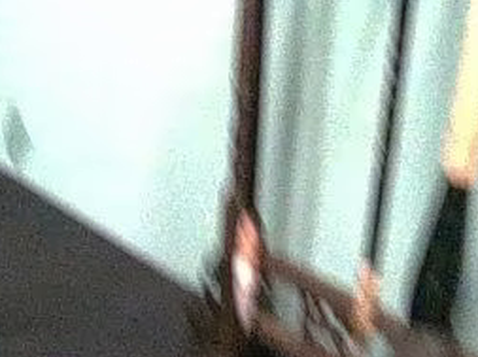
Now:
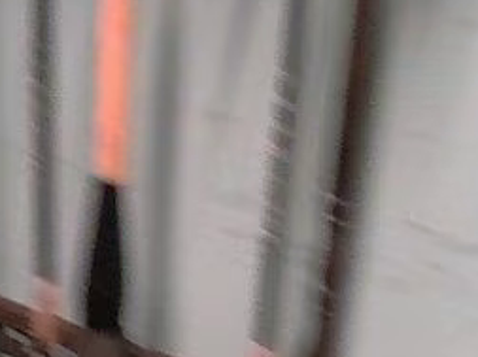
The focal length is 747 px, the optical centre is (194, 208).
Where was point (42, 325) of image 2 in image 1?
[359, 310]
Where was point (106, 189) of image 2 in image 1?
[452, 188]
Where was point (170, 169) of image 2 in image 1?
out of view
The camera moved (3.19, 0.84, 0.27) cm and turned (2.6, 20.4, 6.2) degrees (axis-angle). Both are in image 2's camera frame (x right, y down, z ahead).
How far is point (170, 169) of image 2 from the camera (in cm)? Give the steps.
In image 1: out of view, so can't triangulate
Depth by eye ≈ 39.9 cm
